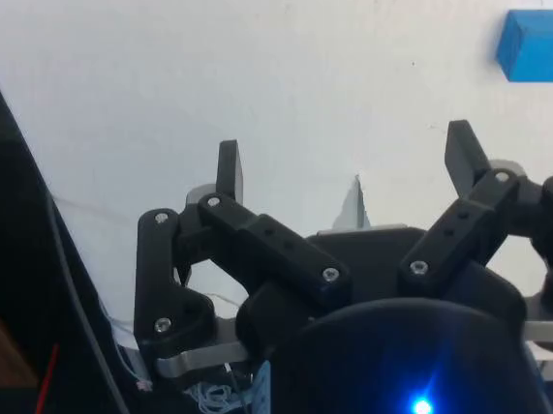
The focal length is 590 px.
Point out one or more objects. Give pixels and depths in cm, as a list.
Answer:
- blue cube (537, 44): 52.7 cm

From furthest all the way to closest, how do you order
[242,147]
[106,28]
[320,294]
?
[242,147] → [106,28] → [320,294]

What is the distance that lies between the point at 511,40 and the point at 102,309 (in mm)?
676

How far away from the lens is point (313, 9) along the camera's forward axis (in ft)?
1.826

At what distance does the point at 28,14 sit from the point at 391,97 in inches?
14.40

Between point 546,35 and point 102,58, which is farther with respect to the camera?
point 102,58

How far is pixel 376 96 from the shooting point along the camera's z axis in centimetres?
62.3

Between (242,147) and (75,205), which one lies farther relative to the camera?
(75,205)

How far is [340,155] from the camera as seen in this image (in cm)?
67.9

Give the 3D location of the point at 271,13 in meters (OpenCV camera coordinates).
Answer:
(-0.005, -0.182, 0.560)

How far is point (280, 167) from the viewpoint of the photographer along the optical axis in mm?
692

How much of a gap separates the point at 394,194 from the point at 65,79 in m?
0.395

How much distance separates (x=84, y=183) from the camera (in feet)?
2.345

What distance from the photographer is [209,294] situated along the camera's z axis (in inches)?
33.80

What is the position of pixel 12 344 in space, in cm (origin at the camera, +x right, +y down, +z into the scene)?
(-47.7, 24.9, 106.0)

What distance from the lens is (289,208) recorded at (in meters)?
0.740

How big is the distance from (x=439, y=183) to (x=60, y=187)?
45.7 centimetres

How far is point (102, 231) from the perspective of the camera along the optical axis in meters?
0.774
